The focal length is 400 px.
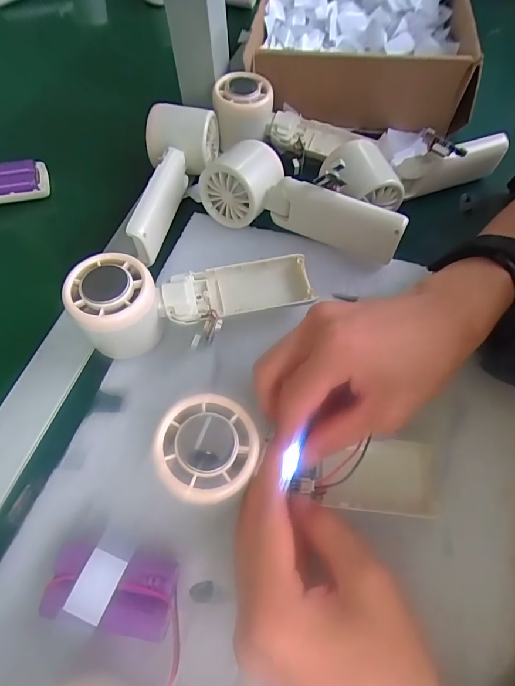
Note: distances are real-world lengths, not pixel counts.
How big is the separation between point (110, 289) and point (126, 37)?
0.493m

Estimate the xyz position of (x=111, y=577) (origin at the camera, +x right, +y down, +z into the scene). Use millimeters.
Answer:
(-76, 123, 207)

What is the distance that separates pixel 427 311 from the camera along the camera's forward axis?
0.218 meters

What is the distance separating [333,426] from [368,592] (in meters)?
0.076

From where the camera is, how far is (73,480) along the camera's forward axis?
25.1cm

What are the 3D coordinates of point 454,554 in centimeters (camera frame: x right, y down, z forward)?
(11.3, 12.2, 22.8)

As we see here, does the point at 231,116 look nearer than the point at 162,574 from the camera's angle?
No

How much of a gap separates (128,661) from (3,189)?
382 mm

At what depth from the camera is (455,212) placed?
367 millimetres

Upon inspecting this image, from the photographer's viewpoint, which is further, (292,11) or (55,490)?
(292,11)

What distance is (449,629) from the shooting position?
209mm

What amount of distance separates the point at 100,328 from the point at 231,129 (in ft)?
0.818

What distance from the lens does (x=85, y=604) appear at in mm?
201

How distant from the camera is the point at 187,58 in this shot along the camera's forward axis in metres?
0.368

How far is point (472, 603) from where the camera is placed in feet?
0.706

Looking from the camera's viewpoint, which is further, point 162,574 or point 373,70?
point 373,70

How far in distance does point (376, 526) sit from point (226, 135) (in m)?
0.364

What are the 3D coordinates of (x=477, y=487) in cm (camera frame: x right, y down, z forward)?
(13.8, 9.1, 24.9)

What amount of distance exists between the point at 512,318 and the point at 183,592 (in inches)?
10.06

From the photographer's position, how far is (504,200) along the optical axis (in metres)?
0.369

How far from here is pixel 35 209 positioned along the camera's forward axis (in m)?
0.392

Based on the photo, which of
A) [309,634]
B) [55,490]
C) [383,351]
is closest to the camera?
[309,634]

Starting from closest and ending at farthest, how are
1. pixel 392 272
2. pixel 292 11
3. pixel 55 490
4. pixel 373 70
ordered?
pixel 55 490 → pixel 392 272 → pixel 373 70 → pixel 292 11
